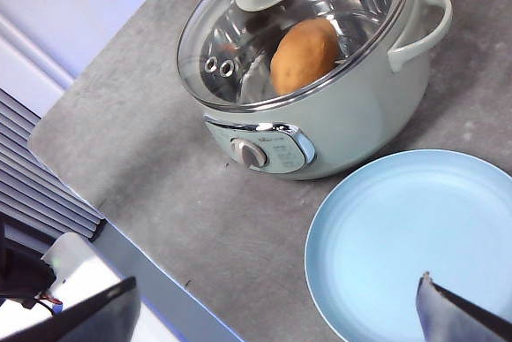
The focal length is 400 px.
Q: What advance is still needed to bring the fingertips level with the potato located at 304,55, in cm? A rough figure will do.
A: The potato located at 304,55: 31 centimetres.
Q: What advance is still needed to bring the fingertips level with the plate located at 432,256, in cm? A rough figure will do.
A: The plate located at 432,256: 20 centimetres.
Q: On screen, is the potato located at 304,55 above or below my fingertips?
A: The potato located at 304,55 appears above the fingertips in the picture.
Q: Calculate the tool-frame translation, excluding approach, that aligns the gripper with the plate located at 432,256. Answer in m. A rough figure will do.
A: The alignment correction needed for the plate located at 432,256 in the tool frame is 0.14 metres to the right and 0.09 metres down.
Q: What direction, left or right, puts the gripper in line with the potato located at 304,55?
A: Looks like right.
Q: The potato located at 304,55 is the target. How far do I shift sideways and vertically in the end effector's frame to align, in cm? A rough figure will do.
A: Move the gripper 3 centimetres to the right and 7 centimetres up.
